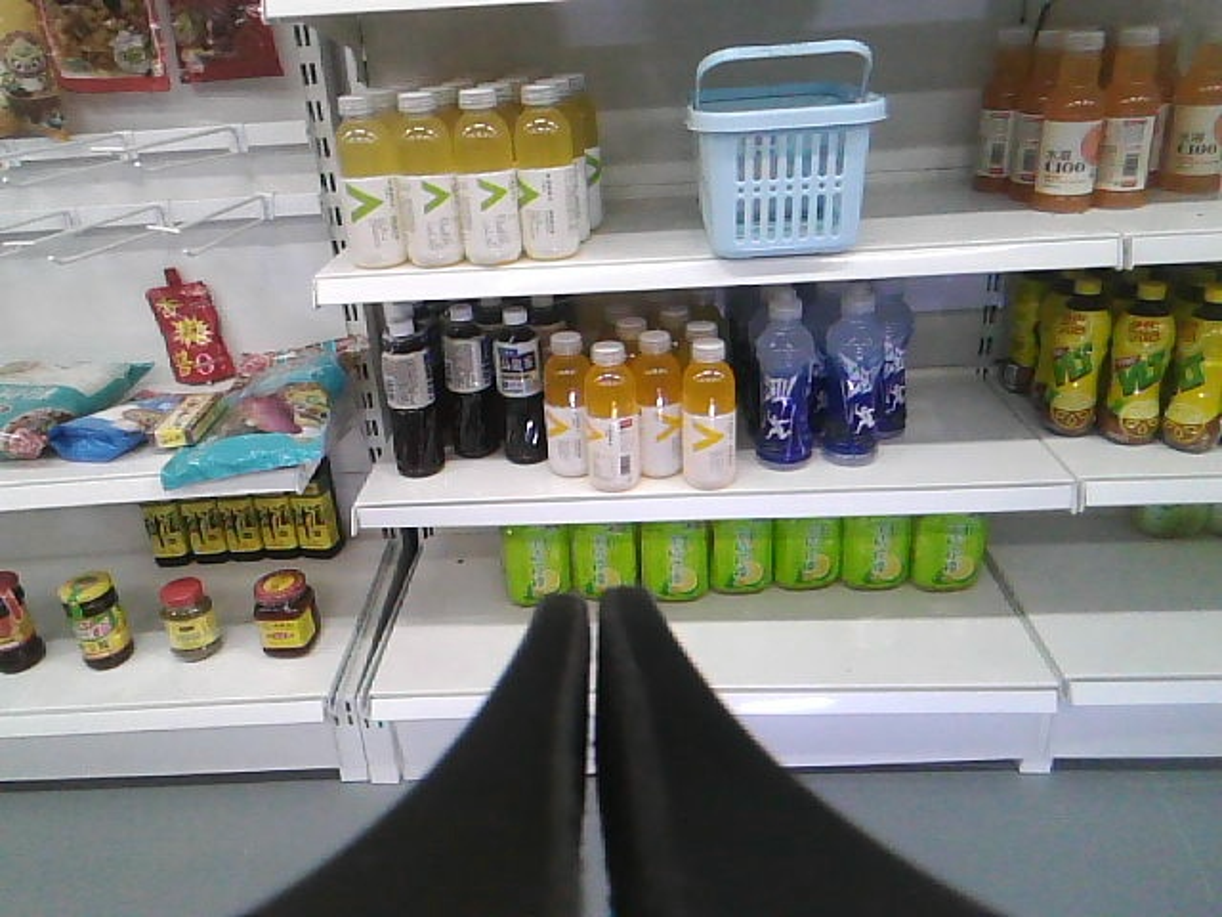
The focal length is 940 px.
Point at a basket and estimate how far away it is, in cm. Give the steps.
Location: (781, 149)
Edges: (698, 156), (869, 144)
Apparent size = √((869 - 698)² + (156 - 144)²) = 171 px
Physical size ≈ 17.5 cm
Distance from the camera = focal length × physical size / apparent size = 940 × 17.5 / 171 = 96.2 cm
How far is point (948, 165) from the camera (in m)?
1.342
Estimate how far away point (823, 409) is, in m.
1.121
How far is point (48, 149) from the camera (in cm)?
127.4
